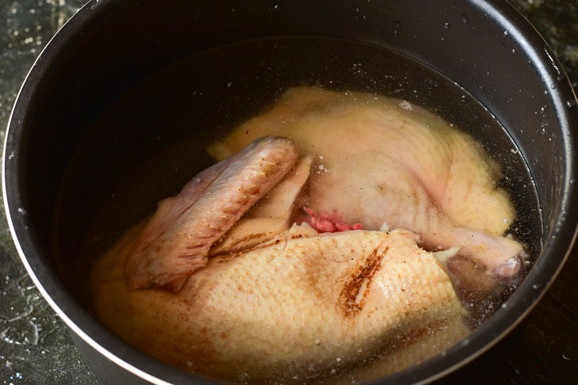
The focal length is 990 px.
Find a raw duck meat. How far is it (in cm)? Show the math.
Pixel: (394, 170)
Opposite edges: (268, 111), (522, 249)
Span in the image = sqrt((522 - 268)^2 + (249 - 111)^2) = 289 px
Physical span: about 17.0 cm
Distance from the camera = focal length * physical span / span in the image = 990 * 17.0 / 289 = 58.2 cm
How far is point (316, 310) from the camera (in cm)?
50.5
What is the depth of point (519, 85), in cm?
58.2
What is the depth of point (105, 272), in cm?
53.4
